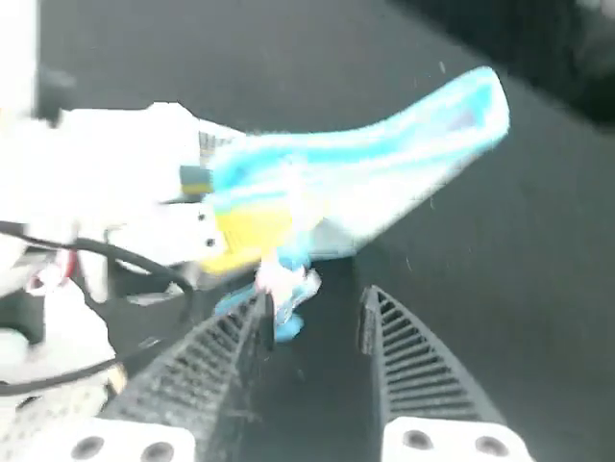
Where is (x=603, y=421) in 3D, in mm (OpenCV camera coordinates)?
(213, 137, 306)

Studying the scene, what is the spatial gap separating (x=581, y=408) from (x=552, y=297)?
83 millimetres

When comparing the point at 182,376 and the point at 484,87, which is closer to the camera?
the point at 182,376

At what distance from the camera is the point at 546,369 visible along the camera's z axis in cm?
32.2

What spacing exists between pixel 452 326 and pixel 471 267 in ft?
0.186

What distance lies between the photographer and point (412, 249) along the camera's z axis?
365 millimetres

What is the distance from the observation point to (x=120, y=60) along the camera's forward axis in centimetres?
46.0

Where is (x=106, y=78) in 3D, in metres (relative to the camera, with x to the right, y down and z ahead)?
(-0.199, -0.151, 0.445)

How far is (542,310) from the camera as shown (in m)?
0.345

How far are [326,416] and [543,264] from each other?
0.220m

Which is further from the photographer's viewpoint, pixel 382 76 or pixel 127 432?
pixel 382 76

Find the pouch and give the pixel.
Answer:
(384,177)

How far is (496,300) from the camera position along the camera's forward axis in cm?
34.7

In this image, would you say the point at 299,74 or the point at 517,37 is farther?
the point at 517,37

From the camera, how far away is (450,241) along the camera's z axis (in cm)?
37.2

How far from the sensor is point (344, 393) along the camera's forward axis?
304mm

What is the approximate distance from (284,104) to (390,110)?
108mm

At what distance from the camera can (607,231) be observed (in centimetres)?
38.5
